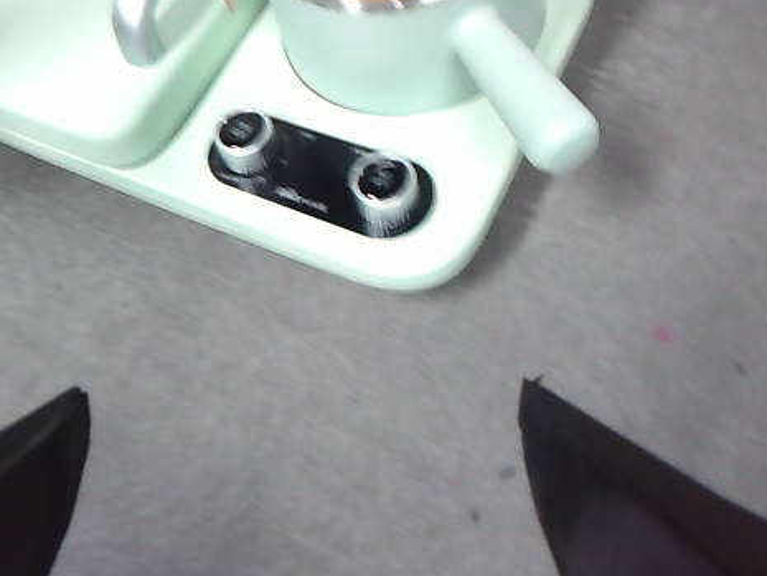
width of the handle located at (551,126) in scene (millimetres)	28
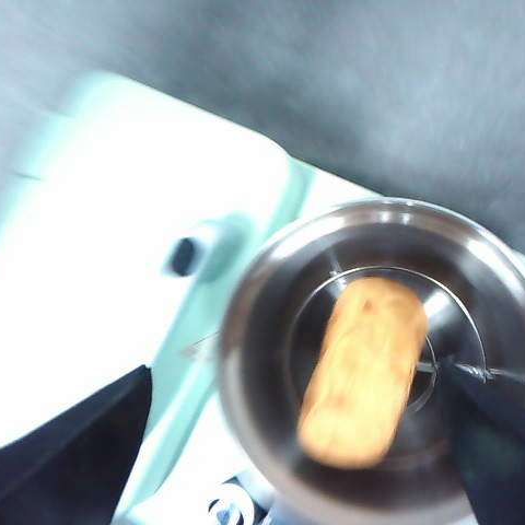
width of the potato located at (357,393) in scene (millimetres)	43
